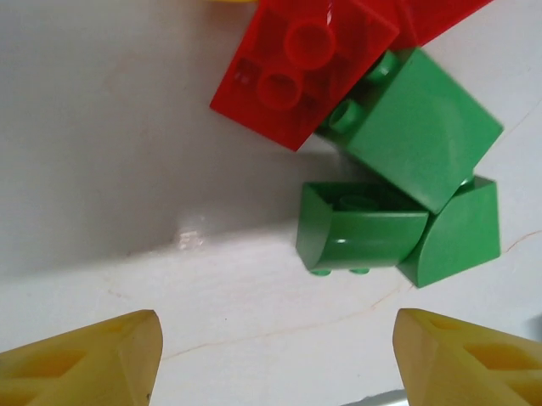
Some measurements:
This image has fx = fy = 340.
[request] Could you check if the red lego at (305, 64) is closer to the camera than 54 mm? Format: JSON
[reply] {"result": false}
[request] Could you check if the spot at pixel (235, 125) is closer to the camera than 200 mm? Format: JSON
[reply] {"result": true}
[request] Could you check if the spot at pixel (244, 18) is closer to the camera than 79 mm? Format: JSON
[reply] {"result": false}
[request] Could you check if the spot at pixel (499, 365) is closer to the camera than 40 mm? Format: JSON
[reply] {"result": false}
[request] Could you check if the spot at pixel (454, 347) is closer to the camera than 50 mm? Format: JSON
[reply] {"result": false}
